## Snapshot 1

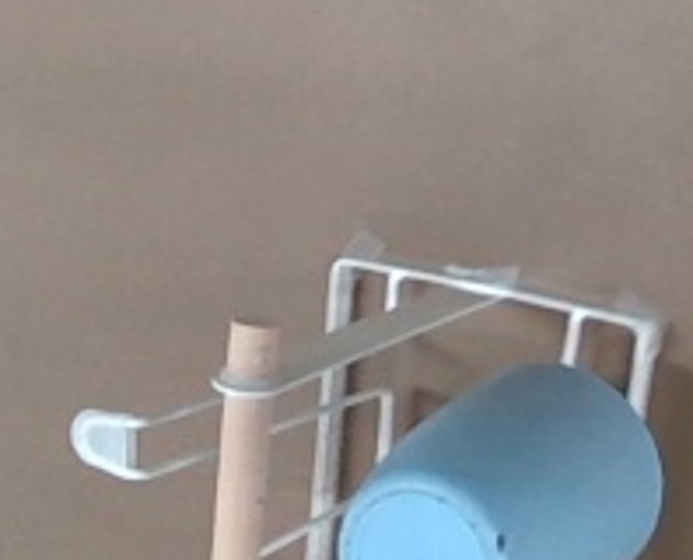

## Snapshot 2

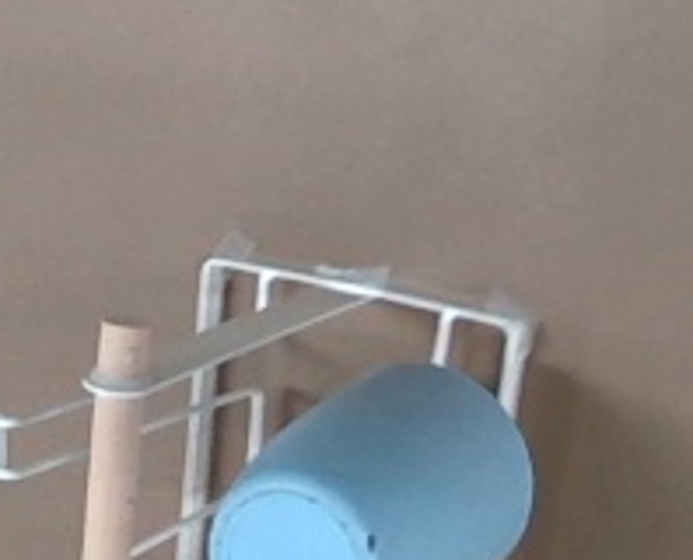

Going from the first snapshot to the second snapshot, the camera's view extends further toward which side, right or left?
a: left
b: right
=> b: right
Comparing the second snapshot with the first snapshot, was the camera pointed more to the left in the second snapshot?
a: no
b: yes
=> a: no
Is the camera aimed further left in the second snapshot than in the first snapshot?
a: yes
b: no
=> b: no
